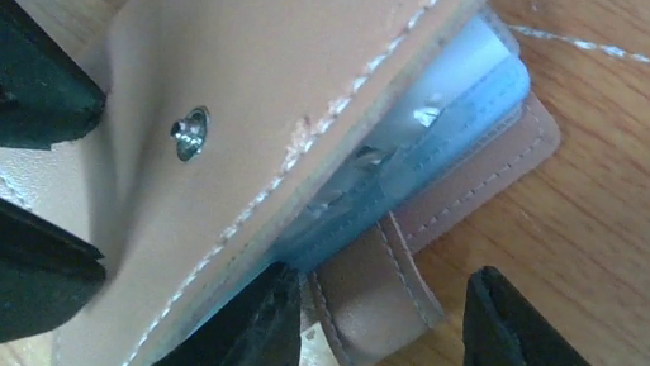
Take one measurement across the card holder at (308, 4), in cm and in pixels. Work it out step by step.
True span ≈ 8.3 cm
Edge pixels: (131, 0), (414, 263)
Span in the image = √((414 − 131)² + (263 − 0)²) = 386 px
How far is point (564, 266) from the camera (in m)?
0.099
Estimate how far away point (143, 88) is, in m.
0.094
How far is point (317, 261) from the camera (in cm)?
9.7
